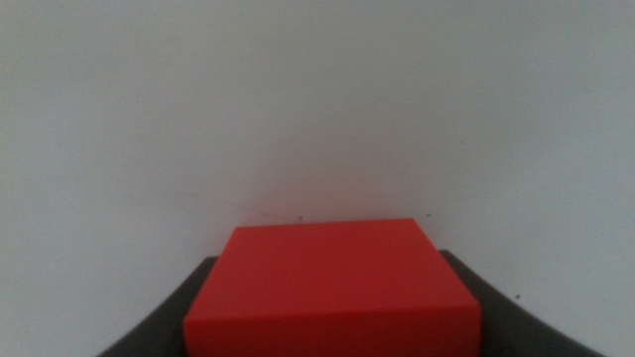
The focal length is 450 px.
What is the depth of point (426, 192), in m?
0.13
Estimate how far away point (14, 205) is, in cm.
11.0
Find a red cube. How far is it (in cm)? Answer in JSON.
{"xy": [324, 289], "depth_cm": 8.6}
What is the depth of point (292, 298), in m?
0.08
